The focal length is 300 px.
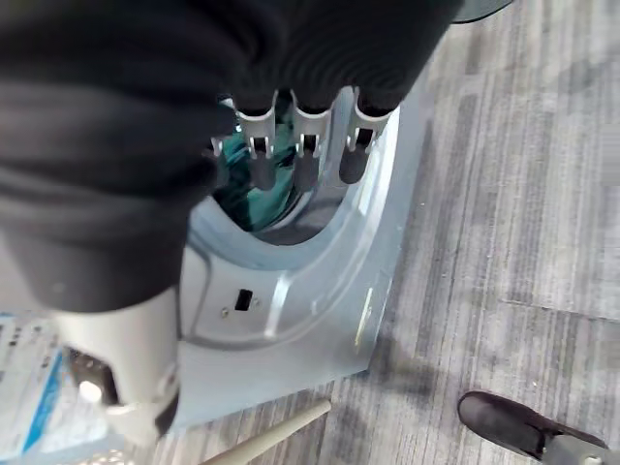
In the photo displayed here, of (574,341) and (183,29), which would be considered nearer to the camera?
(183,29)

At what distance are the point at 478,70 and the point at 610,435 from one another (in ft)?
2.044

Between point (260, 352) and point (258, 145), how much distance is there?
153 millimetres

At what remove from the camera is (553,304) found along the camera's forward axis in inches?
17.52

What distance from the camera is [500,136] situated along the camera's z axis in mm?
534

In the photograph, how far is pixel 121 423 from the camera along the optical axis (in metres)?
0.073

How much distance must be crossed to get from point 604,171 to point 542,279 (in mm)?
189

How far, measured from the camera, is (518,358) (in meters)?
0.448

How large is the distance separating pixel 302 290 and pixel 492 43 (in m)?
0.650

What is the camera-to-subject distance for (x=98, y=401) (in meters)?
0.069

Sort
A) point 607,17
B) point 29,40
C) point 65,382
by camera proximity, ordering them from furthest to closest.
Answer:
point 607,17 → point 65,382 → point 29,40

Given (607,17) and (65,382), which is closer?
(65,382)

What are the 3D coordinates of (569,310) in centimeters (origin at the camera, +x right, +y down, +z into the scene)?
(38.1, 8.7, 43.6)

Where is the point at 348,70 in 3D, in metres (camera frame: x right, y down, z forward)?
(0.010, -0.042, 0.071)

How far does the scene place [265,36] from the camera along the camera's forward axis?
2.26 inches

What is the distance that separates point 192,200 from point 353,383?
0.543 metres

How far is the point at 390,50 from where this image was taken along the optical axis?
68 millimetres

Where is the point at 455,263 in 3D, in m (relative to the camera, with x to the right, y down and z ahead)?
(0.254, 0.022, 0.508)

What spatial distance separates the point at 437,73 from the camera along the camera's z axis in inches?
24.32

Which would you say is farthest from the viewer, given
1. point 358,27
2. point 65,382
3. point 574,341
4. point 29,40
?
point 574,341

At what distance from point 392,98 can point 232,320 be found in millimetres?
161

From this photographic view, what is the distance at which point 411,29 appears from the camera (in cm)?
6.3
